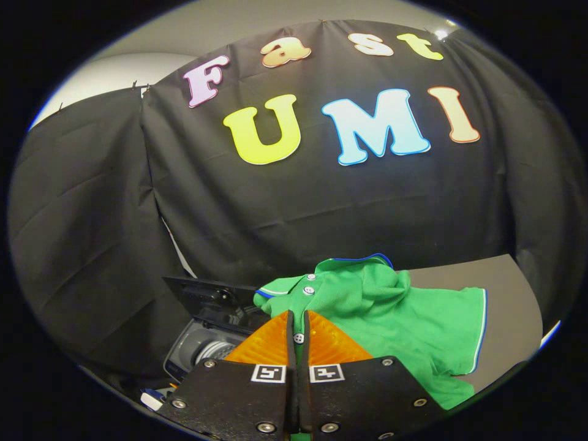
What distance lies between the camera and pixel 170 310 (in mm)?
780

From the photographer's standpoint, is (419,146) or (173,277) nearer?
(173,277)

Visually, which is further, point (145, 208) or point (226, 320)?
point (145, 208)

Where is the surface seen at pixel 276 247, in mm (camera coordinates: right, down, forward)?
(-78, 135, 880)

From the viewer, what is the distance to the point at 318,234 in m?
0.83

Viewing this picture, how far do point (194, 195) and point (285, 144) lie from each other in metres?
0.48

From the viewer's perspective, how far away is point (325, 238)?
0.83 metres

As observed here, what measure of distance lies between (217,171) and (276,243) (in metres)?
0.45

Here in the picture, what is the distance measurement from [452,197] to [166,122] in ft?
4.47

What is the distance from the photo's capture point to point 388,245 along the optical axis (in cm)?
77.2

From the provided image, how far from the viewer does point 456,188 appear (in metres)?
0.59

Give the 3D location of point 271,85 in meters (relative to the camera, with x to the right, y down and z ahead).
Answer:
(-0.102, -0.657, 0.660)

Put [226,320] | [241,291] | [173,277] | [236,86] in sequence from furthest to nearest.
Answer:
[236,86] > [226,320] > [173,277] > [241,291]

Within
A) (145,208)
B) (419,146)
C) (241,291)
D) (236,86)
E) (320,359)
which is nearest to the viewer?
(320,359)

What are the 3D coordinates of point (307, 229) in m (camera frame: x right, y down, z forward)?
(0.055, 0.042, 0.832)

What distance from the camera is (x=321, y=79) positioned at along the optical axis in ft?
1.97

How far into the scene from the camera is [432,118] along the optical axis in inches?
20.54

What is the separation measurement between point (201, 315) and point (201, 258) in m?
0.44

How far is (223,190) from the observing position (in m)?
0.83

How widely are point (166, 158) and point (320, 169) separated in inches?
28.49

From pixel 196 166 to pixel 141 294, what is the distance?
2.437 ft

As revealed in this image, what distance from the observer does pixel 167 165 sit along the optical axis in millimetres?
790

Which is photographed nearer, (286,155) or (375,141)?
(375,141)
